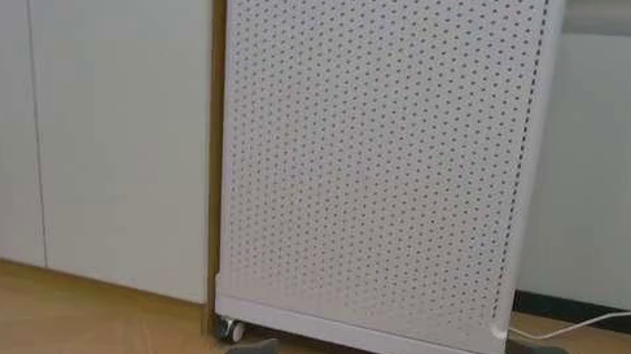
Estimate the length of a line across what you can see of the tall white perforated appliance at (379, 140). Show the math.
Physical size ≈ 53.3 cm
Edges: (225, 135), (538, 146)
Size in the image = √((538 − 225)² + (146 − 135)²) = 313 px
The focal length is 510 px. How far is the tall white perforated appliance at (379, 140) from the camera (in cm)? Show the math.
Depth = focal length × physical size / size in the image = 510 × 53.3 / 313 = 86.8 cm
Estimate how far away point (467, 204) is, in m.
0.812
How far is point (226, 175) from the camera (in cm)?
93.2
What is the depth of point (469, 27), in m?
0.754
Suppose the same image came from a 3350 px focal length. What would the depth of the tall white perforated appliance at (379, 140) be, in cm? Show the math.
Depth = focal length × physical size / size in the image = 3350 × 53.3 / 313 = 570.5 cm
